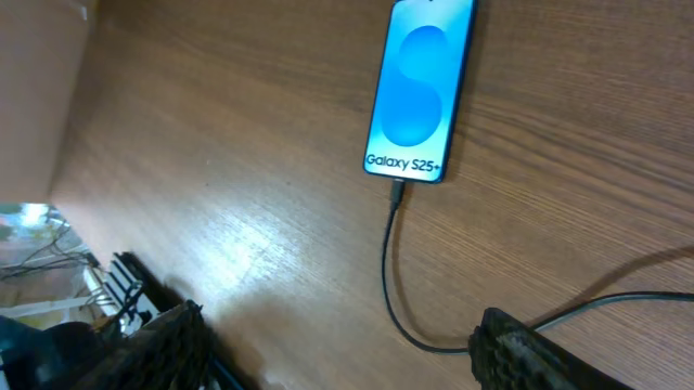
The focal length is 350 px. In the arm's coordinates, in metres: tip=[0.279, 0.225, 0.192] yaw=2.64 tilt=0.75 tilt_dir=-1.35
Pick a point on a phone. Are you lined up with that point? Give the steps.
Phone: pixel (429, 28)
Spot straight below the gripper: (485, 266)
Gap right in the image: about -0.036 m
Gap up in the image: about 0.197 m
Image right, in the arm's axes = (cos(yaw), sin(yaw)) = (cos(2.64), sin(2.64)) = (-0.877, 0.481)
Image up, in the arm's axes = (-sin(yaw), cos(yaw)) = (-0.481, -0.877)
Move = gap right * image right + gap up * image up = -0.036 * (-0.877, 0.481) + 0.197 * (-0.481, -0.877) = (-0.063, -0.190) m
Target = tip + move = (0.279, 0.225) + (-0.063, -0.190) = (0.216, 0.035) m
Length of the move = sqrt((-0.063)^2 + (-0.190)^2) = 0.200 m
Lined up (within 0.02 m)? 0.200 >= 0.02, so no
